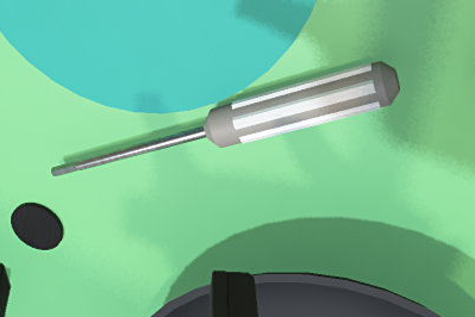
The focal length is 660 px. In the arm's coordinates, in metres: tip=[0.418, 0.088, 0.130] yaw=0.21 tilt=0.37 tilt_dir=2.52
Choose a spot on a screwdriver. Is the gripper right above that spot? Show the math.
Screwdriver: pixel (274, 112)
Spot straight below the gripper: (225, 65)
Error right in the picture ≈ 0.015 m
Error up in the picture ≈ -0.007 m
Picture right, in the arm's axes = (cos(yaw), sin(yaw)) = (cos(0.21), sin(0.21)) = (0.978, 0.208)
Picture up, in the arm's axes = (-sin(yaw), cos(yaw)) = (-0.208, 0.978)
Move = error right × picture right + error up × picture up = 0.015 × (0.978, 0.208) + (-0.007) × (-0.208, 0.978) = (0.016, -0.004) m
New position = tip + move = (0.418, 0.088) + (0.016, -0.004) = (0.434, 0.084) m
Length of the move = √(0.016² + (-0.004)²) = 0.016 m
Lined up (within 0.02 m)? 0.016 < 0.02, so yes
